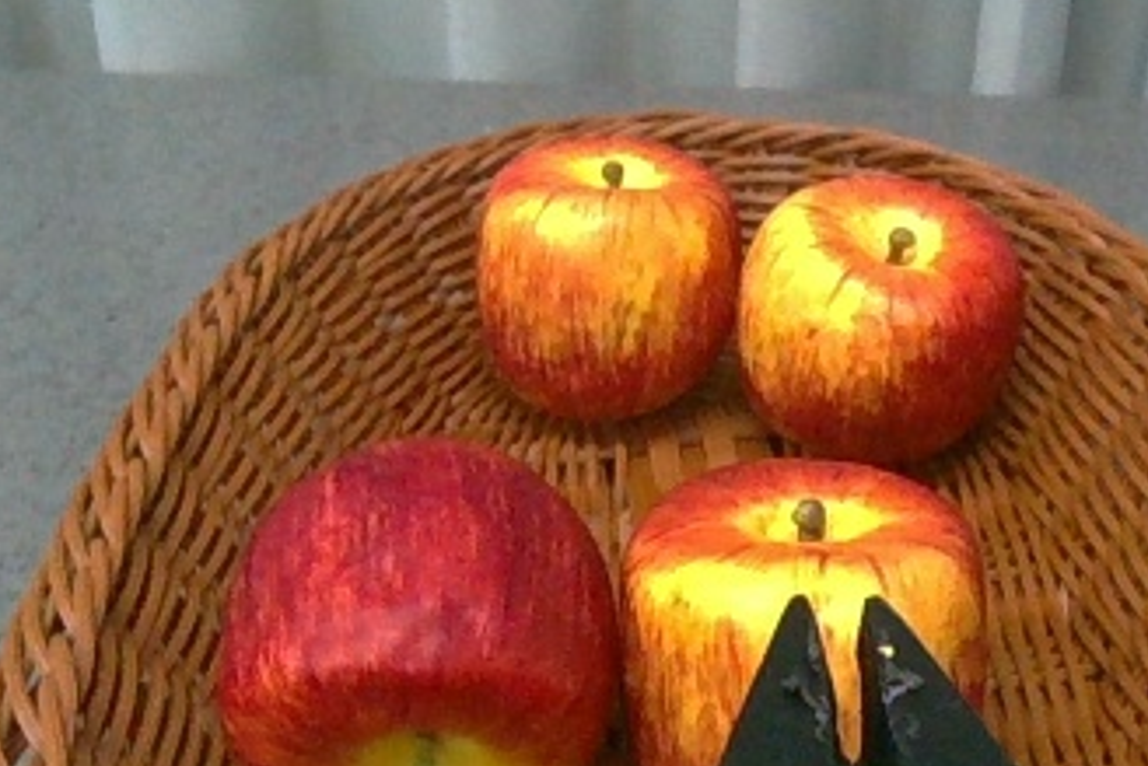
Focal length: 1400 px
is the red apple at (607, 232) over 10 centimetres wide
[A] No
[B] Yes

A

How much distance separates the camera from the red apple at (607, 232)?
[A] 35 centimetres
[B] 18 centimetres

A

